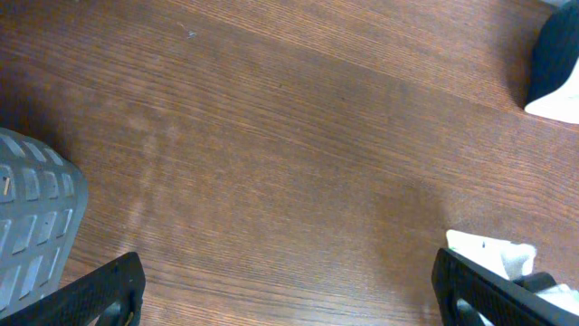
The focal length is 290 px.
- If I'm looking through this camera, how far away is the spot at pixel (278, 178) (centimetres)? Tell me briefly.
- Depth: 30.1 cm.
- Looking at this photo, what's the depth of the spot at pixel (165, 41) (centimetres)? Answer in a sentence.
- I'd estimate 29.7 cm.
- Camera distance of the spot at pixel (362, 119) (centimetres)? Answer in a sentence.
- I'd estimate 31.6 cm.
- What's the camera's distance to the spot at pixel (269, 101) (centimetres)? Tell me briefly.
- 30.5 cm or so.
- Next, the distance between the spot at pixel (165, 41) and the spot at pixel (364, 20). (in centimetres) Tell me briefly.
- Best guess: 21.4 cm.
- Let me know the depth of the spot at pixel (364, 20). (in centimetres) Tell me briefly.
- Roughly 32.4 cm.
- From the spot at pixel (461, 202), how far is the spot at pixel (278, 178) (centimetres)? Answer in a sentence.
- That's roughly 20.5 cm.
